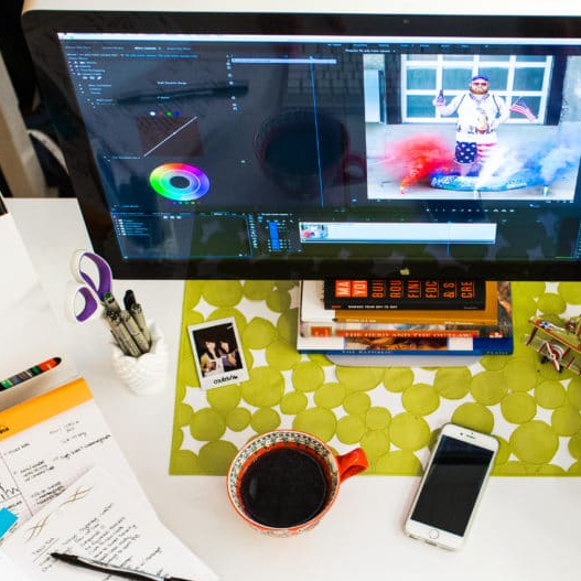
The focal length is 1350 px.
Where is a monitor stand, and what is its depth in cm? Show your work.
Position in the image: (405, 359)
Opposite edges: (329, 359), (482, 356)
Size in pixels = sqrt((482 - 329)**2 + (359 - 356)**2) = 153 px
True size ~ 17.2 cm
Distance from the camera = focal length * true size / size in pixels = 1350 * 17.2 / 153 = 151.8 cm
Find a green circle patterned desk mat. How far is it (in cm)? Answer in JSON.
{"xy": [395, 396], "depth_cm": 149.1}
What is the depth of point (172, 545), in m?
1.38
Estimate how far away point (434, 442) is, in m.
1.46
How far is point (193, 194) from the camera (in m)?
1.33
